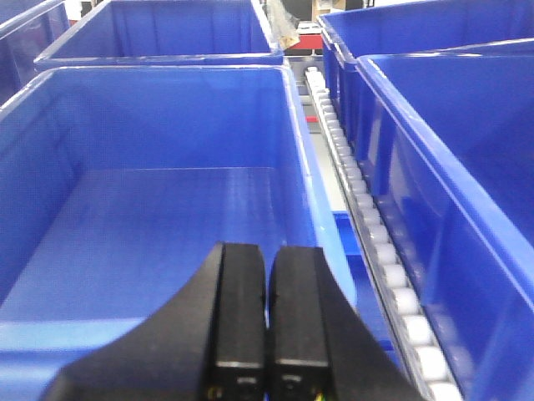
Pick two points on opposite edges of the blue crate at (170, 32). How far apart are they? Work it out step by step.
Actual size ≈ 34.5 cm
Edge pixels: (64, 35), (269, 30)
Size in pixels = √((269 - 64)² + (35 - 30)²) = 205 px
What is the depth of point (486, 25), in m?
0.84
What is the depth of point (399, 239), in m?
0.49
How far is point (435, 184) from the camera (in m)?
0.37
